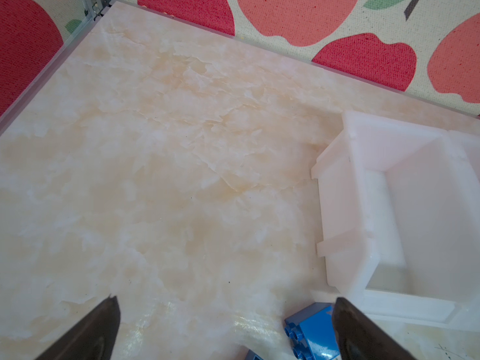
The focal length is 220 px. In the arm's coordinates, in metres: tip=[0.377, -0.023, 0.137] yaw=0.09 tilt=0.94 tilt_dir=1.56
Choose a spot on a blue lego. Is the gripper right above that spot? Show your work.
Blue lego: pixel (309, 330)
Spot straight below the gripper: (205, 305)
Error right in the picture ≈ 0.086 m
Error up in the picture ≈ -0.018 m
Picture right, in the arm's axes = (cos(yaw), sin(yaw)) = (cos(0.09), sin(0.09)) = (0.996, 0.090)
Picture up, in the arm's axes = (-sin(yaw), cos(yaw)) = (-0.090, 0.996)
Move = error right × picture right + error up × picture up = 0.086 × (0.996, 0.090) + (-0.018) × (-0.090, 0.996) = (0.087, -0.010) m
New position = tip + move = (0.377, -0.023) + (0.087, -0.010) = (0.464, -0.033) m
Distance to move = √(0.087² + (-0.010)²) = 0.088 m
Lined up (within 0.02 m)? 0.088 ≥ 0.02, so no
